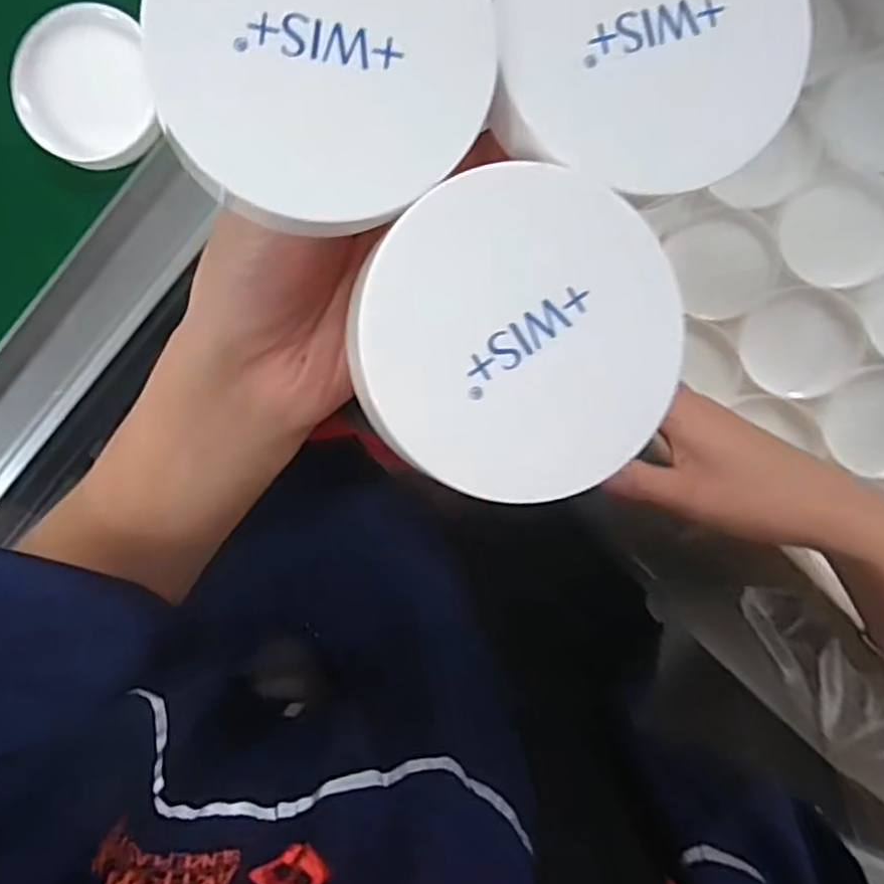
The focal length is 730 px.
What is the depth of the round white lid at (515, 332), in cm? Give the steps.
Edges: (515, 161), (515, 504)
Actual span ≈ 8.2 cm
Span in the image = 504 − 161 = 343 px
Distance from the camera = focal length × actual span / span in the image = 730 × 8.2 / 343 = 17.5 cm
